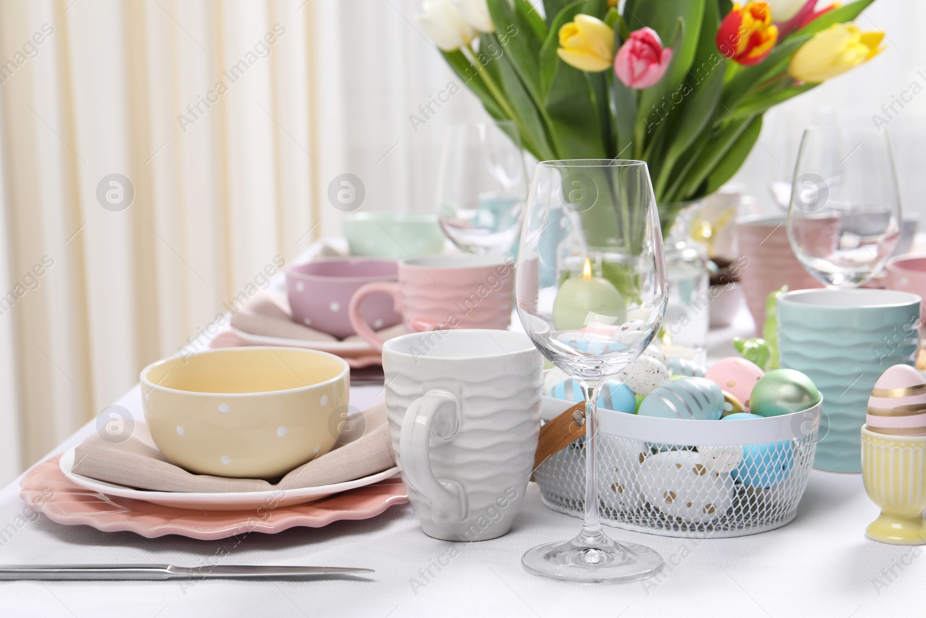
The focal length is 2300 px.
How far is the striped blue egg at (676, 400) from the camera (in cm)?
129.0
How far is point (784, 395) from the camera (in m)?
1.301
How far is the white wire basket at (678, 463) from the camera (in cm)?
127.9
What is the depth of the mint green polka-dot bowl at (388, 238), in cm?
240.6
